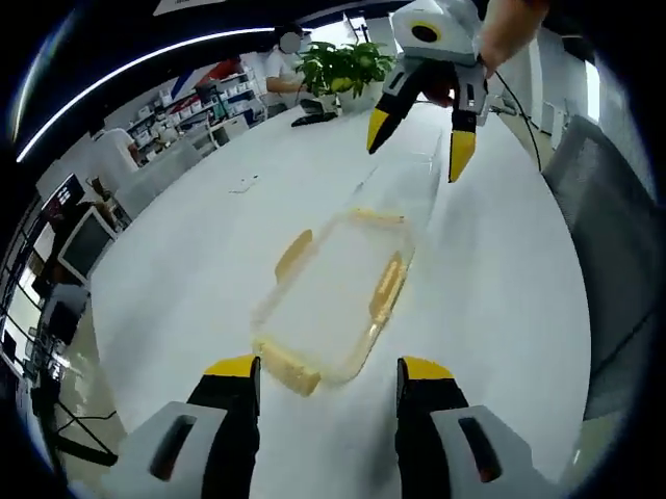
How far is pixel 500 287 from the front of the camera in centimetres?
16.0

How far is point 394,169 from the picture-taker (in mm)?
330

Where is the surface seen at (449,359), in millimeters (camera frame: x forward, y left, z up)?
(137, -91, -77)

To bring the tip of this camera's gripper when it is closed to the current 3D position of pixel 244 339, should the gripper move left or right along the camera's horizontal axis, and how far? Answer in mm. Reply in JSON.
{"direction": "left", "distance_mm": 79}

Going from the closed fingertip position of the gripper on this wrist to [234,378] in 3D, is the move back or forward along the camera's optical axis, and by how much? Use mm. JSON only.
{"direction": "back", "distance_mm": 47}

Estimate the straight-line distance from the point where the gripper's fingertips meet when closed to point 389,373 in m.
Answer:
0.062

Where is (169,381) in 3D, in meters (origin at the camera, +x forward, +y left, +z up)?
(0.168, 0.179, -0.138)

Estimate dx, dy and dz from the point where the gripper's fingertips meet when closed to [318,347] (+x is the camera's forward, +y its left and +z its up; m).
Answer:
(0.046, 0.006, -0.023)

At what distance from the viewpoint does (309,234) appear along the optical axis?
8.67 inches

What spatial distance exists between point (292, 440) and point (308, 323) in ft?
0.338

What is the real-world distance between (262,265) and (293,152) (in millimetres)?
362

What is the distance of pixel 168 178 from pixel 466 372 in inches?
43.67

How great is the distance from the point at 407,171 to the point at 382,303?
251mm

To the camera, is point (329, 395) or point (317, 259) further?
point (317, 259)

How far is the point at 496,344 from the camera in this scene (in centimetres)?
12.9

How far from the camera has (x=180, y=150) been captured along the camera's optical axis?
76.3 cm

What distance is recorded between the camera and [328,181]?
0.346 meters

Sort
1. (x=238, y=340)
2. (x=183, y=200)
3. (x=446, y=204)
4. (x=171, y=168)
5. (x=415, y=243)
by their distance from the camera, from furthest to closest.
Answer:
(x=171, y=168)
(x=183, y=200)
(x=446, y=204)
(x=415, y=243)
(x=238, y=340)

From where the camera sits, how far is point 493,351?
0.416ft

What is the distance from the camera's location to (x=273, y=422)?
0.133 m

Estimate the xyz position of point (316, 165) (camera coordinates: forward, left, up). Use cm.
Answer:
(40.1, 2.4, 17.9)

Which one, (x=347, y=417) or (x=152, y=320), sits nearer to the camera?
(x=347, y=417)

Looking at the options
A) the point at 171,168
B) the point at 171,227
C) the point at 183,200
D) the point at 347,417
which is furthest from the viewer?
the point at 171,168

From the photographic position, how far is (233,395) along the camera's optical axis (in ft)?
0.219

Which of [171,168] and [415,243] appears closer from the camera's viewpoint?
[415,243]

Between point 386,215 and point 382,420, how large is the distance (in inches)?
8.25

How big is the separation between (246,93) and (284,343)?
6.004m
